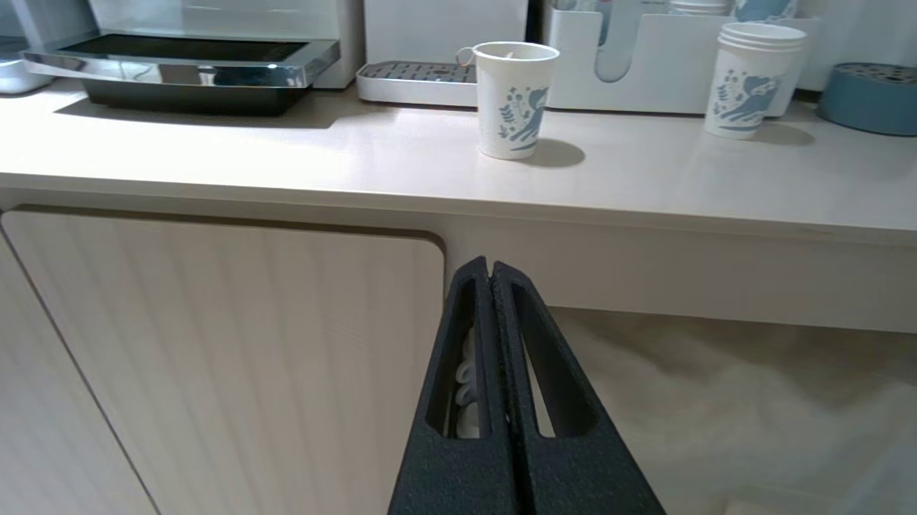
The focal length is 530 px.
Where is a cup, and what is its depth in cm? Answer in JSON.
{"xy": [514, 64], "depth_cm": 43.0}
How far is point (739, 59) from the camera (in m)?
0.508
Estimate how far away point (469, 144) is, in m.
0.516
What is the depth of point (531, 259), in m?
0.456
